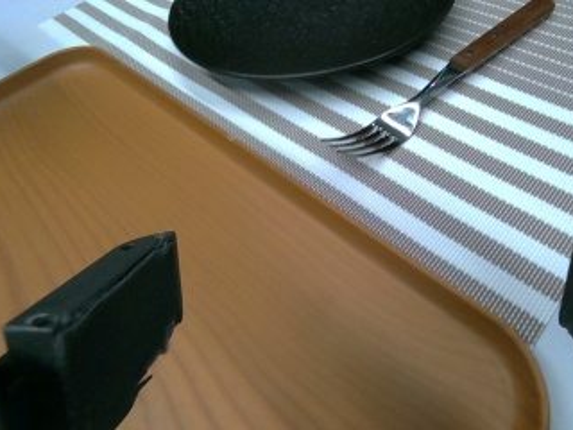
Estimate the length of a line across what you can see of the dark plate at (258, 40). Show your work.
Actual size ~ 16.6 cm
Edge pixels: (172, 39), (419, 39)
Apparent size = 419 - 172 = 247 px
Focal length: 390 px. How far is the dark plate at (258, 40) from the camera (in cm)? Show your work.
Depth = focal length * actual size / apparent size = 390 * 16.6 / 247 = 26.2 cm
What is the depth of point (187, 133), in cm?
23.8
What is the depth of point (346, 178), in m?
0.210
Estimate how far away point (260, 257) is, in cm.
18.3
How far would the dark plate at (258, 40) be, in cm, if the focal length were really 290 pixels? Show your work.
Depth = focal length * actual size / apparent size = 290 * 16.6 / 247 = 19.5 cm
